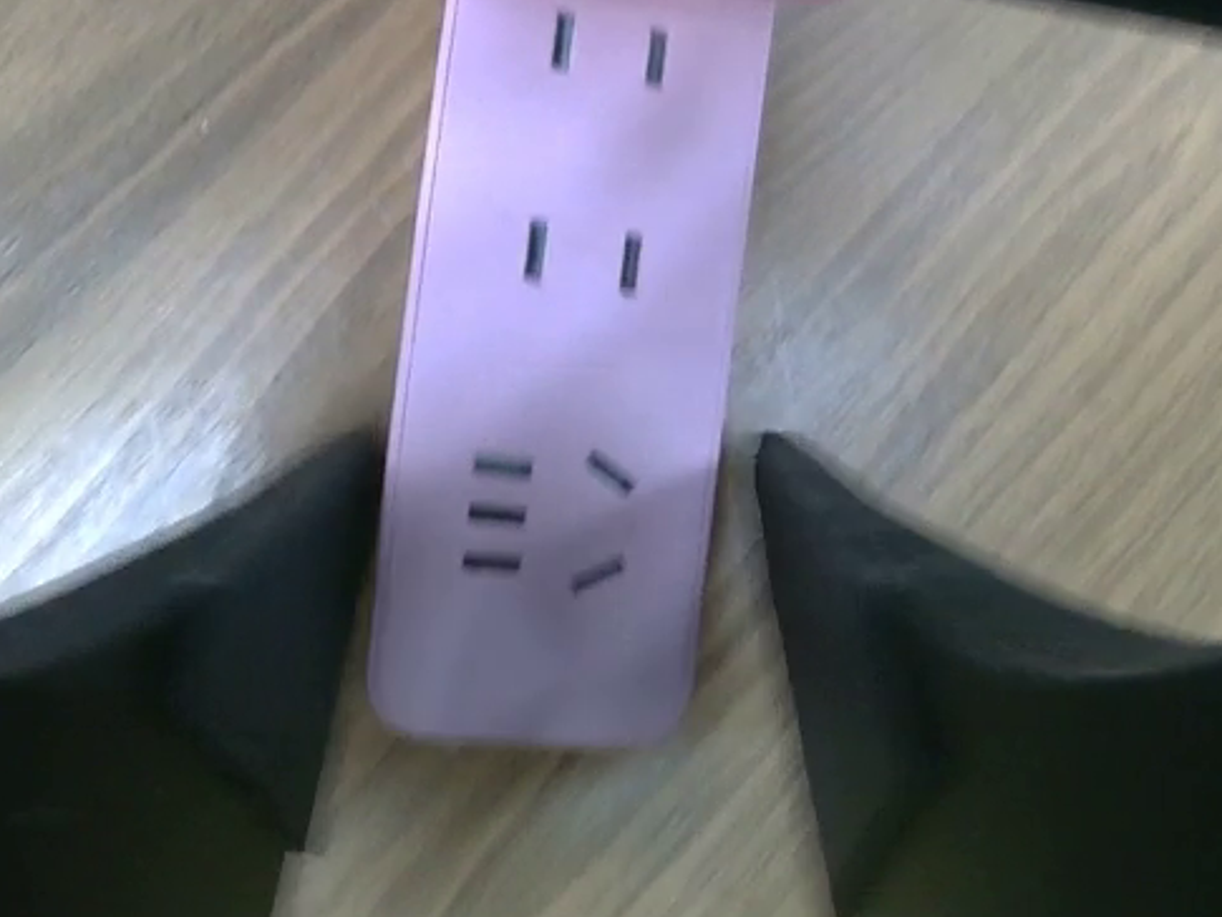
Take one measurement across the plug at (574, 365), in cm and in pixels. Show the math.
Real size ≈ 4.4 cm
Edges: (404, 345), (726, 384)
Size in pixels = √((726 - 404)² + (384 - 345)²) = 324 px
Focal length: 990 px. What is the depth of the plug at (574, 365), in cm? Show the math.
Depth = focal length × real size / size in pixels = 990 × 4.4 / 324 = 13.4 cm
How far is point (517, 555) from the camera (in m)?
0.130
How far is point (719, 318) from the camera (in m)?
0.135
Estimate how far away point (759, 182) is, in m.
0.161
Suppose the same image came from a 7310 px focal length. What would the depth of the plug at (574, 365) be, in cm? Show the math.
Depth = focal length × real size / size in pixels = 7310 × 4.4 / 324 = 99.3 cm
